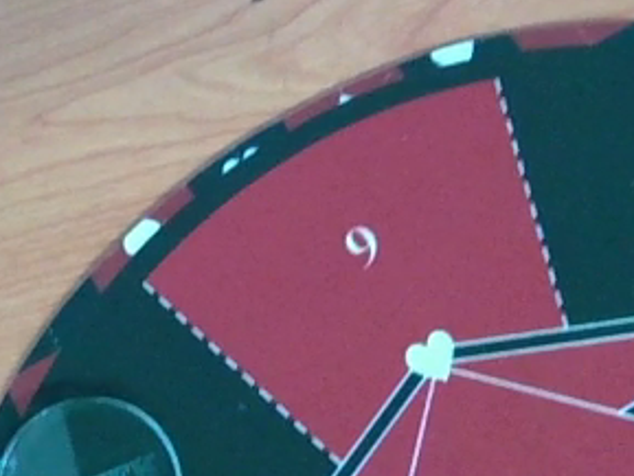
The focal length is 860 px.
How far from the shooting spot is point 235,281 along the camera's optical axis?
0.957ft

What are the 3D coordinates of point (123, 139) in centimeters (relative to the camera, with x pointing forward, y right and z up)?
(30.1, -6.9, 3.5)

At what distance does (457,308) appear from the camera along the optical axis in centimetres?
29.2

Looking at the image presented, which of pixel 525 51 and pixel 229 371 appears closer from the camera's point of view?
pixel 229 371

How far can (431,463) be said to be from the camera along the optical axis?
0.284 metres

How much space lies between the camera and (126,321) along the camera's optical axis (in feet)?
0.946

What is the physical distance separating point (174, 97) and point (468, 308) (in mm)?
125

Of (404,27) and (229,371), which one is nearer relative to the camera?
(229,371)

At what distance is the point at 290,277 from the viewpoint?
29.2 centimetres

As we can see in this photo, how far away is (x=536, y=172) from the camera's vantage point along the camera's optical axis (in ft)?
0.985

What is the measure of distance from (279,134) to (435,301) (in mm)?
78

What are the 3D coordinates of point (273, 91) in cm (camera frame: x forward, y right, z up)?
(30.5, -1.6, 5.3)

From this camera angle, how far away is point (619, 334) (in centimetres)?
29.2

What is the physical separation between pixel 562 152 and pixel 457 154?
36 mm

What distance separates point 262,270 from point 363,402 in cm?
5.4

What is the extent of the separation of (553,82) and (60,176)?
177 mm

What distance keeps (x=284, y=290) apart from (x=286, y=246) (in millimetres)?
15

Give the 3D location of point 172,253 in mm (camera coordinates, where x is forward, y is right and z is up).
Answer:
(293, -50, -5)

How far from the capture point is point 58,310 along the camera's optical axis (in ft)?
0.952

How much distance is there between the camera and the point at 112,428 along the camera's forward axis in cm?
27.8
